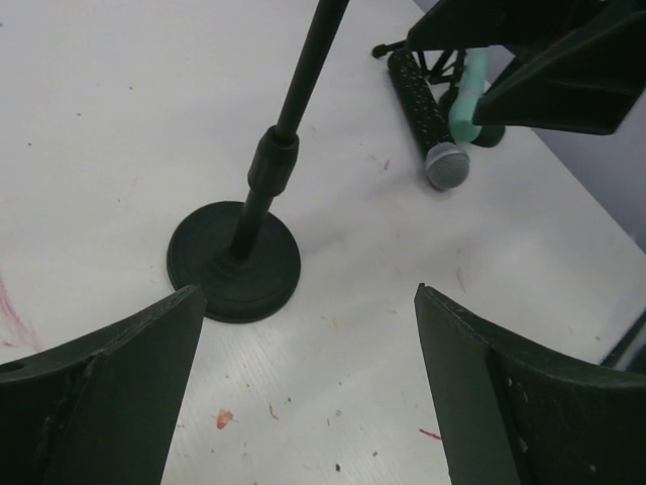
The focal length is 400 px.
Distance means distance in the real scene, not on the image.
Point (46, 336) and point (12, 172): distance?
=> 6 inches
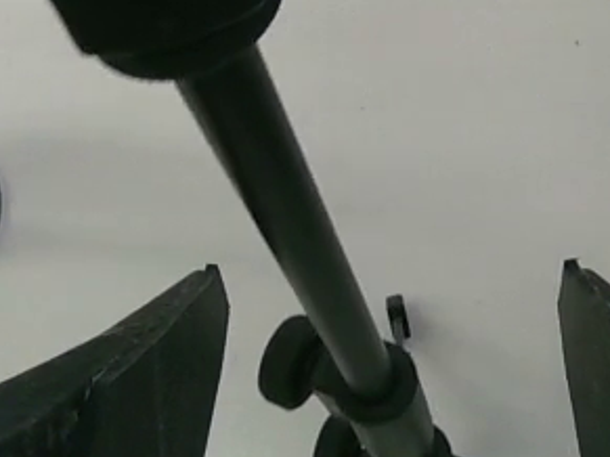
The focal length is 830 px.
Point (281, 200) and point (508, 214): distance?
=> 11 inches
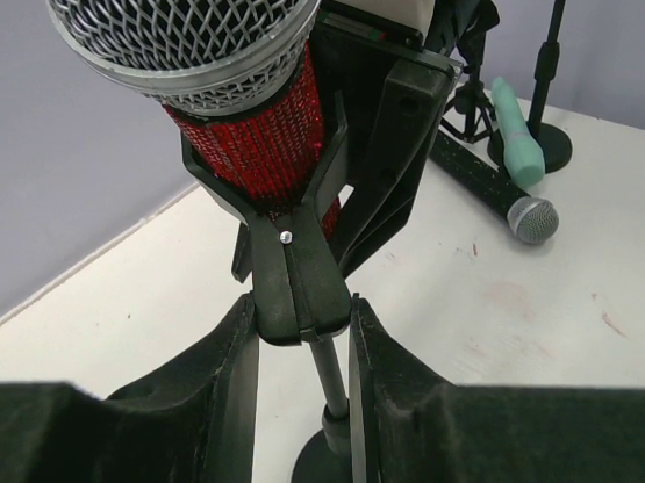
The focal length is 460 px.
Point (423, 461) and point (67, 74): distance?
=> 23 inches
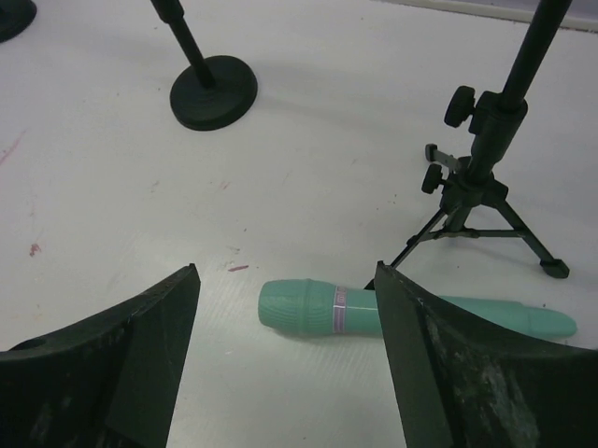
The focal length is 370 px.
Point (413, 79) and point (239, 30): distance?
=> 10 inches
